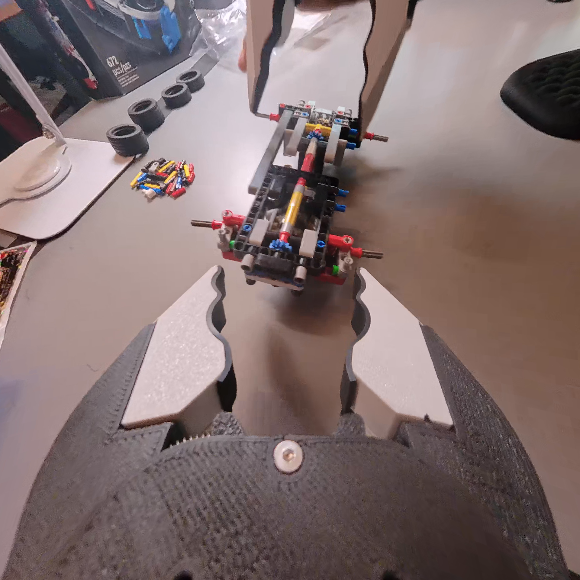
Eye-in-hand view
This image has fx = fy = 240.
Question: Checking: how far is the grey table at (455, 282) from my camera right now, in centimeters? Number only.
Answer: 18.3

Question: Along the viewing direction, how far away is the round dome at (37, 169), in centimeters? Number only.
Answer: 32.2

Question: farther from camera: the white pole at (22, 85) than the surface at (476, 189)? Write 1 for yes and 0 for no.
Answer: 1

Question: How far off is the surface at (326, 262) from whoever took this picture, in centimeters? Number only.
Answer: 14.8

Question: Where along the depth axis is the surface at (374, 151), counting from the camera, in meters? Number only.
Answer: 0.264

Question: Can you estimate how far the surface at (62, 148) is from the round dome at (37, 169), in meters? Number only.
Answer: 0.052

